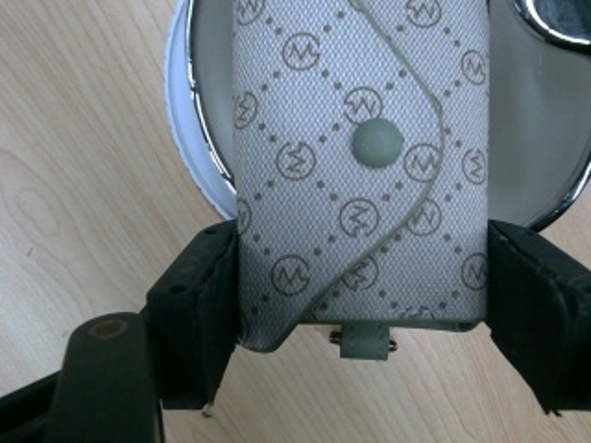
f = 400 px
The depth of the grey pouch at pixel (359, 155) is 0.08m.
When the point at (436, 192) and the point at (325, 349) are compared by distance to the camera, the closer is the point at (436, 192).
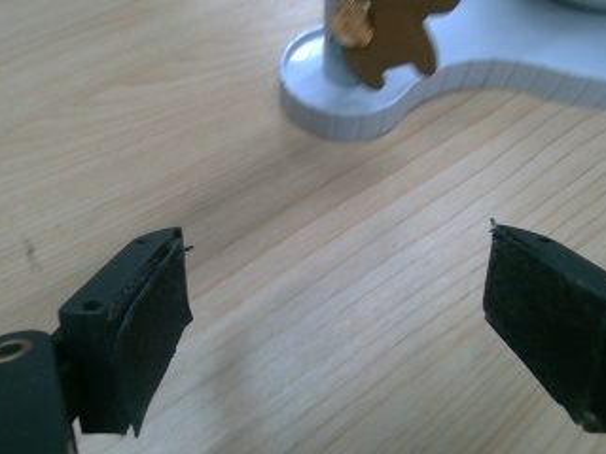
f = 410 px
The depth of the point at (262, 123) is 0.18m.
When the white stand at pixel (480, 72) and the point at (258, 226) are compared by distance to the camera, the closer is the point at (258, 226).
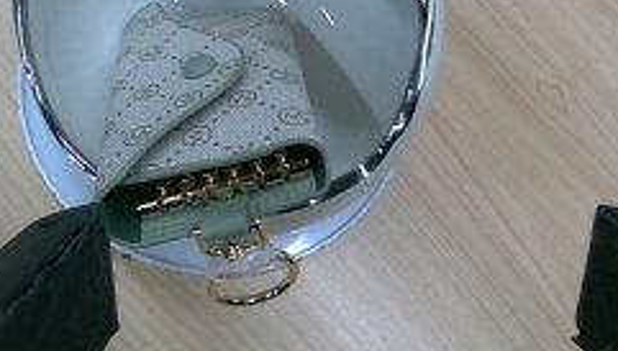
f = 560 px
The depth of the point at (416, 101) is 0.16m.
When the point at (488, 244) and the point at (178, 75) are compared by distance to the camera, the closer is the point at (178, 75).
